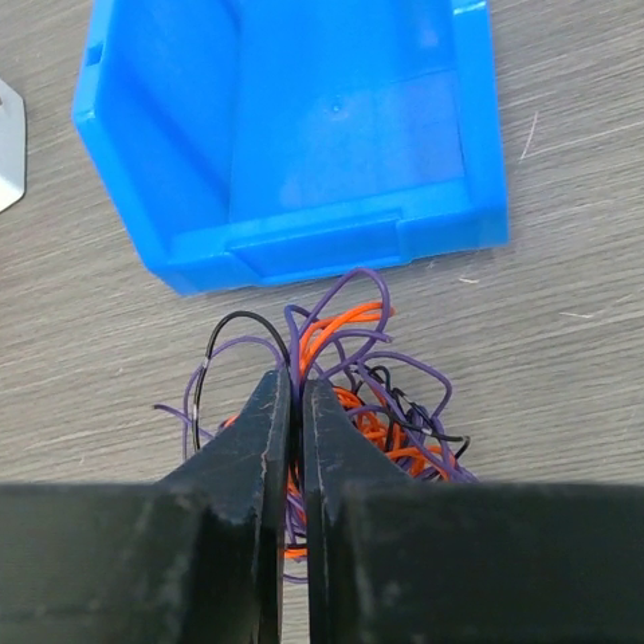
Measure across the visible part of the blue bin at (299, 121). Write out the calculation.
Real size ≈ 15.4 cm
Edge pixels: (86, 147), (502, 147)
Apparent size = 502 − 86 = 416 px
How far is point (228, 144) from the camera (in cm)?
32.9
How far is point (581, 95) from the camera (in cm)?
27.8
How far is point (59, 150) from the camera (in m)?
0.390
